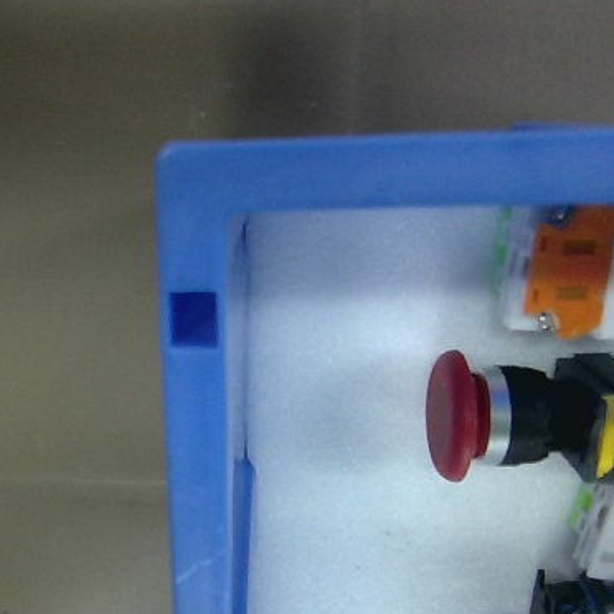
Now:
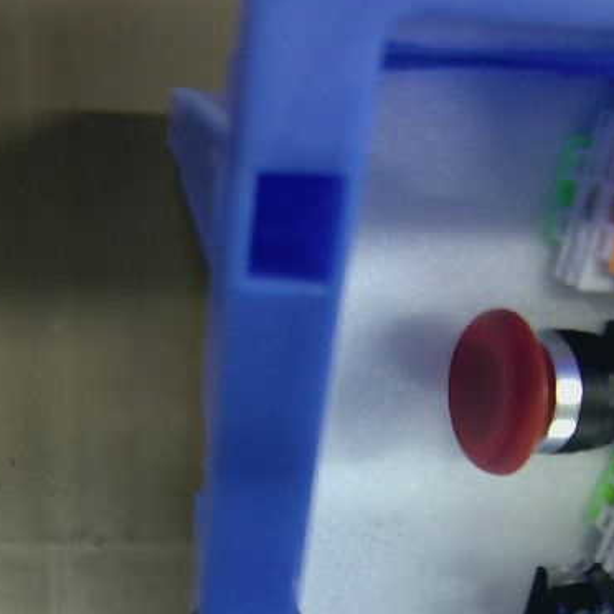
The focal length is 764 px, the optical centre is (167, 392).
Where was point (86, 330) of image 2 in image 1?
out of view
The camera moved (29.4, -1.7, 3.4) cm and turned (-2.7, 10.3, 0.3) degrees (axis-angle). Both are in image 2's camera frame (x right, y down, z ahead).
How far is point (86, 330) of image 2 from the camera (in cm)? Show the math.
Match in image 1: out of view, so can't triangulate
Depth ≈ 24.0 cm
